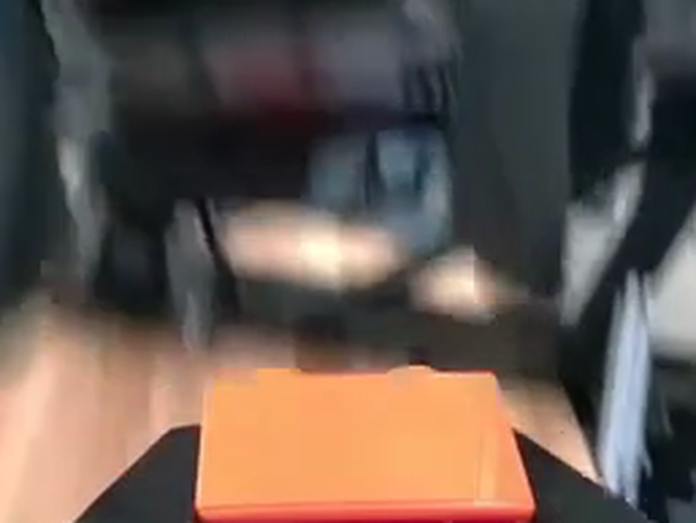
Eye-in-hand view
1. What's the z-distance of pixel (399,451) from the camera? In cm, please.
8.6 cm
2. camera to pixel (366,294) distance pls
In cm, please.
73.2 cm
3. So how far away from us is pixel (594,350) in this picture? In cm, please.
70.4 cm
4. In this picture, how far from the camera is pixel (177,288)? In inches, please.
25.7 in
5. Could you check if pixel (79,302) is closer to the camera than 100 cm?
yep
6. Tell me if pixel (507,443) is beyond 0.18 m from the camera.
nope
